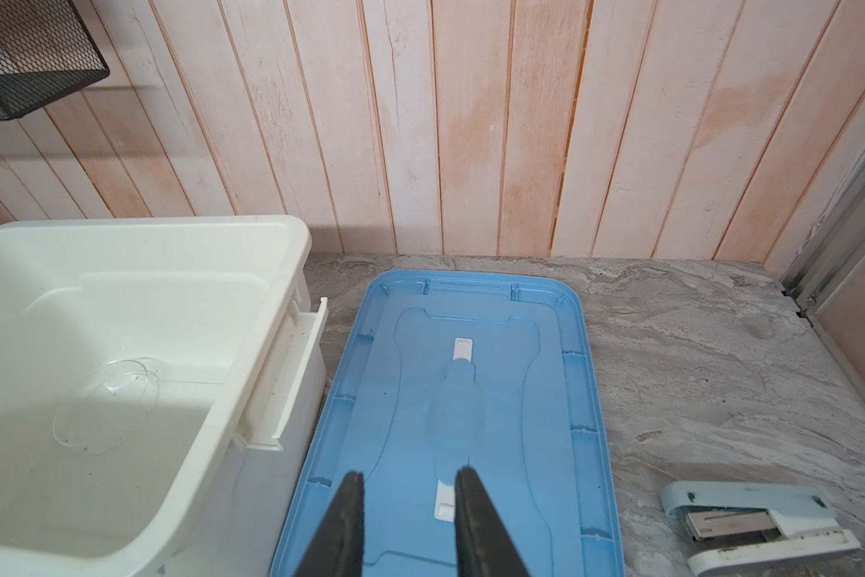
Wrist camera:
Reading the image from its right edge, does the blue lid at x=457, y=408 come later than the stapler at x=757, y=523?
yes
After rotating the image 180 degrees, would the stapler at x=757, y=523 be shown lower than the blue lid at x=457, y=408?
no
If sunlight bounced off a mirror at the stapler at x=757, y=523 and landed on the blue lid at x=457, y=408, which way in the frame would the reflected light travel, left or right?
left
